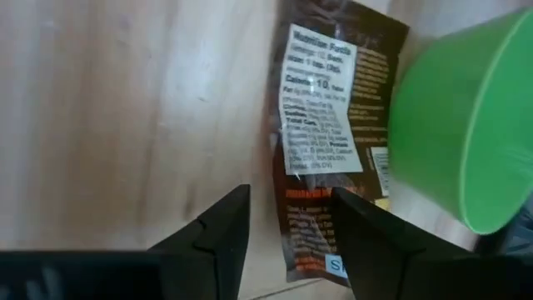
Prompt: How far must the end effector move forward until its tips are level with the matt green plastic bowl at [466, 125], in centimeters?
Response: 1.2

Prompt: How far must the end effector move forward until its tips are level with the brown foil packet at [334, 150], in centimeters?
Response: 1.6

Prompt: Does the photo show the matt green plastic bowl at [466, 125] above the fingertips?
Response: Yes.

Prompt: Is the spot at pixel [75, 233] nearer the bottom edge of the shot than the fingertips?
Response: Yes.

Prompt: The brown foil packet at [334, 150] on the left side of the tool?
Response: No.

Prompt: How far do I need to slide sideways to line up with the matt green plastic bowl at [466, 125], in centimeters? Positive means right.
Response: 7.2

